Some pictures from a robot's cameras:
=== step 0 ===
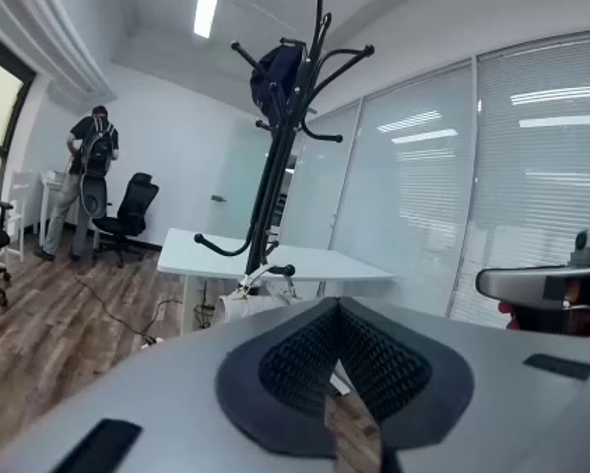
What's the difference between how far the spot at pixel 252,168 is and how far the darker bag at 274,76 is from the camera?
The spot at pixel 252,168 is farther by 2845 millimeters.
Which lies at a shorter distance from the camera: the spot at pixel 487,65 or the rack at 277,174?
The rack at 277,174 is in front.
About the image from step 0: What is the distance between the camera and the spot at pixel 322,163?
2175 millimeters, roughly.
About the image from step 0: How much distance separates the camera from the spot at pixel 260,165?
About 3359 millimeters from the camera.
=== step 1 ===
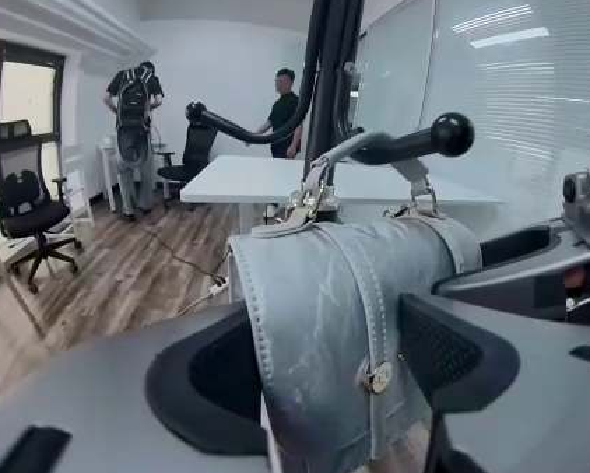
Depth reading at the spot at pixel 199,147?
Approximately 2382 millimeters.
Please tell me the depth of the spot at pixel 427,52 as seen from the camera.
Maybe 916 millimeters.
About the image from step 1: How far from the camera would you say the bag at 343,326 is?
It's roughly 80 millimeters from the lens.
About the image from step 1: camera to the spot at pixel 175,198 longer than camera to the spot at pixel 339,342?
Yes.
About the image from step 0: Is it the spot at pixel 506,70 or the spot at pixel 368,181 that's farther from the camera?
The spot at pixel 368,181 sits farther back.
